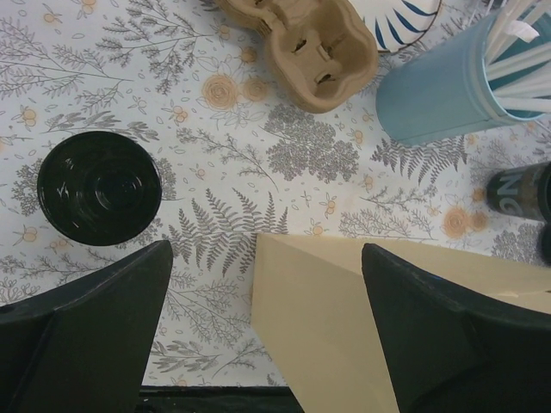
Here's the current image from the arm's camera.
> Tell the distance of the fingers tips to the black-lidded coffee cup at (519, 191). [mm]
430 millimetres.
